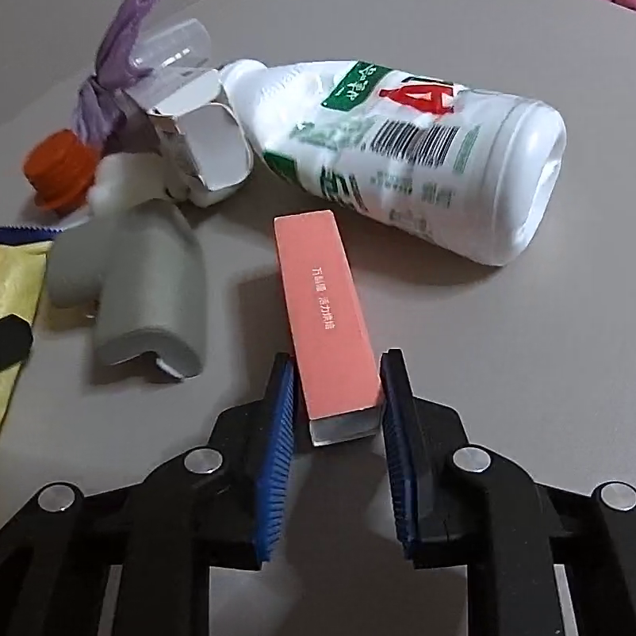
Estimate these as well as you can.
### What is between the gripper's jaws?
A salmon-pink box

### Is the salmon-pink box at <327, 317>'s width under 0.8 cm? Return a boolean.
False

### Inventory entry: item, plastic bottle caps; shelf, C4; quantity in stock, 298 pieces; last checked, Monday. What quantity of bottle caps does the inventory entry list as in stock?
298 pieces

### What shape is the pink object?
It is a long, narrow rectangular box.

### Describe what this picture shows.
A black gripper with blue-lined jaws is around one end of a narrow pink box on a grey surface, with a white bottle, a grey plastic piece and other assorted items nearby.

